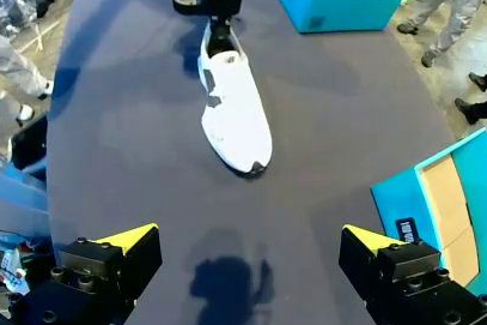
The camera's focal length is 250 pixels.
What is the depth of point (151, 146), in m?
0.449
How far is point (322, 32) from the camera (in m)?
0.610
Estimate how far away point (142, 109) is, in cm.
47.6
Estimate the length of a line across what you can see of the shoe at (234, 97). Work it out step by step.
True span ≈ 10.0 cm
Opposite edges: (204, 107), (257, 91)
Span in pixels = √((257 − 204)² + (107 − 91)²) = 55 px
